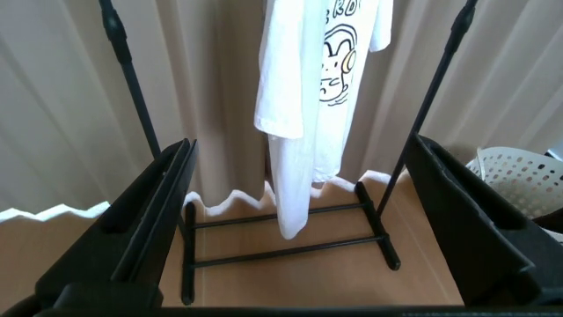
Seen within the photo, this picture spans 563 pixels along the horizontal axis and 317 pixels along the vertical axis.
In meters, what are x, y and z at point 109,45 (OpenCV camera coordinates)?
(-0.435, -0.293, 0.739)

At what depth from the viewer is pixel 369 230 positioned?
3.916ft

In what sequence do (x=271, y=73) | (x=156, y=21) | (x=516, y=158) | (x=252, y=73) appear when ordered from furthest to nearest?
(x=516, y=158) → (x=252, y=73) → (x=156, y=21) → (x=271, y=73)

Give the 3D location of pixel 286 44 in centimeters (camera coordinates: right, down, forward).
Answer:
(1.1, -16.3, 41.1)

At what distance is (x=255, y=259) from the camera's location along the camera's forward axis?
3.600 feet

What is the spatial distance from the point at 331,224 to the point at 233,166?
1.554 ft

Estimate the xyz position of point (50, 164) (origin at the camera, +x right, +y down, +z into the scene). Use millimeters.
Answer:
(-796, 17, 1003)

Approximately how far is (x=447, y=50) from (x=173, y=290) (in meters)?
1.106

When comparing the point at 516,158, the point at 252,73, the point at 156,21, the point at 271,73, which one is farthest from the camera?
the point at 516,158

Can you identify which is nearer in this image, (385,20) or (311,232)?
(385,20)

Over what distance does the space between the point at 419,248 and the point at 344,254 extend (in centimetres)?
30.4

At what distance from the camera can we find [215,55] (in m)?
0.825

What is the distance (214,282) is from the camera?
1.045m

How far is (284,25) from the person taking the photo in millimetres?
395

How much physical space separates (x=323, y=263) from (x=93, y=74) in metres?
0.974

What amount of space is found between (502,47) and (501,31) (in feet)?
0.196

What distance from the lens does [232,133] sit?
1.046 m

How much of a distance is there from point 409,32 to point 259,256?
91.2cm

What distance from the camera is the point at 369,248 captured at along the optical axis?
1.139m

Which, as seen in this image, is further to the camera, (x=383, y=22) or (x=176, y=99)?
(x=176, y=99)

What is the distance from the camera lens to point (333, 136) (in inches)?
32.78

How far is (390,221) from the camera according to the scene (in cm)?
123.4

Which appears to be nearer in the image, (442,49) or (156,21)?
(156,21)
